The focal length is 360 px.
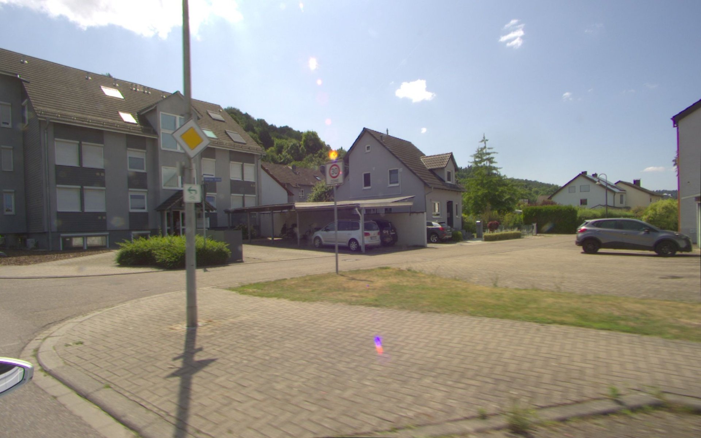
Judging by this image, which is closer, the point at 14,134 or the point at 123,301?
the point at 123,301

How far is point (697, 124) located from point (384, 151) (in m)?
19.6

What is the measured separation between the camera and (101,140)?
22687 millimetres

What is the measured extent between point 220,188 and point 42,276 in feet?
61.0

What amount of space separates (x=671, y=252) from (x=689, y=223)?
9.64 meters

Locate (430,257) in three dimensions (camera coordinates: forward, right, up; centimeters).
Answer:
(1587, 352, -136)

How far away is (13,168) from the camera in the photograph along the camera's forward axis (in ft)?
74.7

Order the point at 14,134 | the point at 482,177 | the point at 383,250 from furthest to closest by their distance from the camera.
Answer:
1. the point at 482,177
2. the point at 14,134
3. the point at 383,250

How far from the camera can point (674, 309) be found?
5.31 meters

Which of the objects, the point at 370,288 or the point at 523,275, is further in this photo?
the point at 523,275

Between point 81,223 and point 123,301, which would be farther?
point 81,223

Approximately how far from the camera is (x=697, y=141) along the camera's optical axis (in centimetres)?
2086

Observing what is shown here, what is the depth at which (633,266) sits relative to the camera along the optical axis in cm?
1195

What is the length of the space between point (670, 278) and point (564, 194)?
7744cm

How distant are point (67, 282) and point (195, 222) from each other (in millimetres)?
17353

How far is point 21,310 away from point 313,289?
17.7ft

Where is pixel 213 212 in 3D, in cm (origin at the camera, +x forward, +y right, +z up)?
(2847, -1096, 98)

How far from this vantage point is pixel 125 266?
13087mm

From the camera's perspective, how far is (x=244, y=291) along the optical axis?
8.05 metres

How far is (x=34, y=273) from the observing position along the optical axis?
38.0 ft

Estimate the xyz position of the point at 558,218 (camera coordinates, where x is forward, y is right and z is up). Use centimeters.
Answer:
(3844, 2223, 78)

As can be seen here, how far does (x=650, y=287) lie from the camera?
8.33 m

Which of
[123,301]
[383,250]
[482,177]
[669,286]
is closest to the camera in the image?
[123,301]
